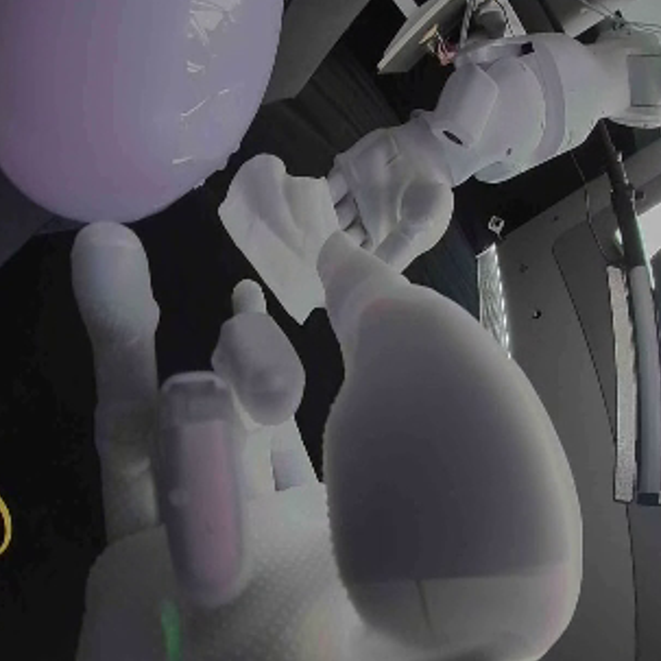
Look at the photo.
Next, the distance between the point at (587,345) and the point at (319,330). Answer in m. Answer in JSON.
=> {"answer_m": 1.599}
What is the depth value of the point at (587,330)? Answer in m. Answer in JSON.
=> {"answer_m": 1.366}
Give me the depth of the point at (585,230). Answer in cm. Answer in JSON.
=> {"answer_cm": 173.8}
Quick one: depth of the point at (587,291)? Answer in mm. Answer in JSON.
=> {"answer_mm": 1486}
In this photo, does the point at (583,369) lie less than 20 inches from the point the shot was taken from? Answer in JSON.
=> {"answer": false}
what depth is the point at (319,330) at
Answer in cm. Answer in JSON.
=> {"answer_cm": 86.7}
